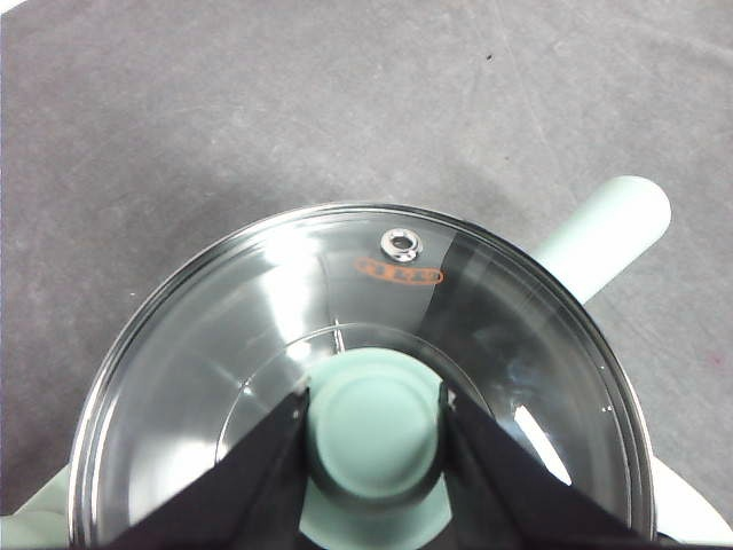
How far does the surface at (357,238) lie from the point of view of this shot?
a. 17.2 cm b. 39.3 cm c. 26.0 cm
a
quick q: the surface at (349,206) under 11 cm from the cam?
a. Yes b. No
b
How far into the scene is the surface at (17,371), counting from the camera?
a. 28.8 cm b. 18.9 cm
a
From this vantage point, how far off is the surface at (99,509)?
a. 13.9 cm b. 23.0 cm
a
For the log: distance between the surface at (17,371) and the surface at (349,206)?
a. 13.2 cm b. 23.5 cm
b
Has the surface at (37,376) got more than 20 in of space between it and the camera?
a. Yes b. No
b
